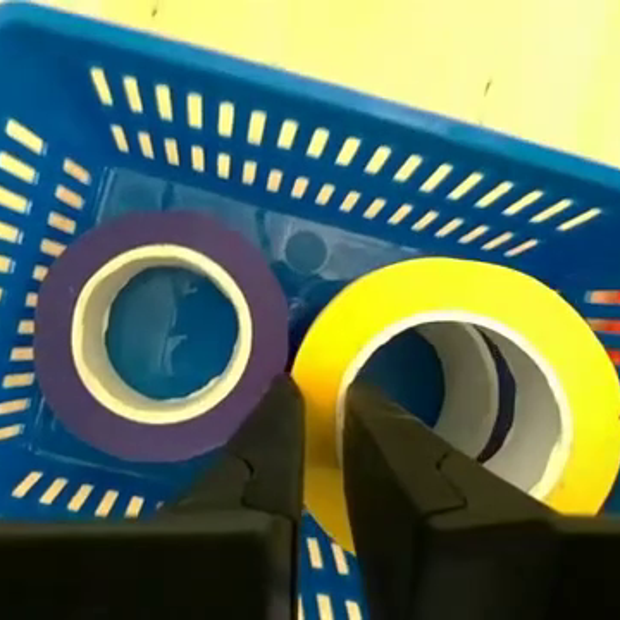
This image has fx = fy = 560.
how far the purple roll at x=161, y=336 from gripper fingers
66 mm

